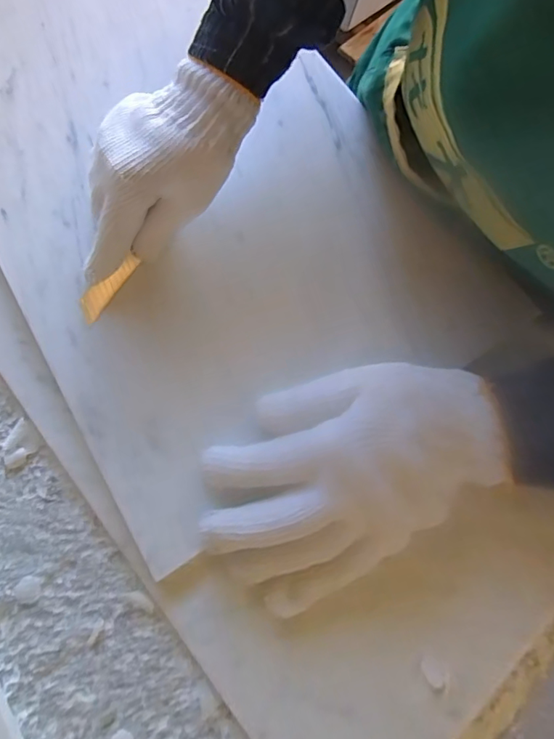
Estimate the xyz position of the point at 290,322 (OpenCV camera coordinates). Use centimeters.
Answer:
(0.7, -3.7, 36.8)

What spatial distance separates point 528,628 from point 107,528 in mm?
258

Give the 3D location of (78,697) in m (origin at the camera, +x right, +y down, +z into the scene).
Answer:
(-0.120, 0.182, 0.345)

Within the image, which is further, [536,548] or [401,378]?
[536,548]

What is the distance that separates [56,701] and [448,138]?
1.277 feet

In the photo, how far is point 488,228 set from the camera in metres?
0.287

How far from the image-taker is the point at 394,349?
0.365m

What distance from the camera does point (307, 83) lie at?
36.2cm

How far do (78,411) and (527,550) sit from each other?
0.955 ft

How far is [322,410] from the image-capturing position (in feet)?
1.110

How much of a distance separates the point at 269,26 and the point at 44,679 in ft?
1.328

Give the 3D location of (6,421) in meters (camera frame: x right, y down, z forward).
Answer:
(-0.185, 0.033, 0.347)

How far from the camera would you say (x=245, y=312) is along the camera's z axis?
365 mm

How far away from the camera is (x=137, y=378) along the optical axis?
1.132 feet

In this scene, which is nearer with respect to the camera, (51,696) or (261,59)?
(261,59)

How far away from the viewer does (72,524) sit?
0.351 metres

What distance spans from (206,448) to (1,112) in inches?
11.81

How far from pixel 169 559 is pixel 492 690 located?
0.198 meters

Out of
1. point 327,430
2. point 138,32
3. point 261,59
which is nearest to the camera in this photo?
point 261,59

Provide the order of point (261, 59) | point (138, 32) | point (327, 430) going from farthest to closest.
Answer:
point (138, 32) → point (327, 430) → point (261, 59)

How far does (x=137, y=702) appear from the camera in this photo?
1.150 ft

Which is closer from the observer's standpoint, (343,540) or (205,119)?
(205,119)

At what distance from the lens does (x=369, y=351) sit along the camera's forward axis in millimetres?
365
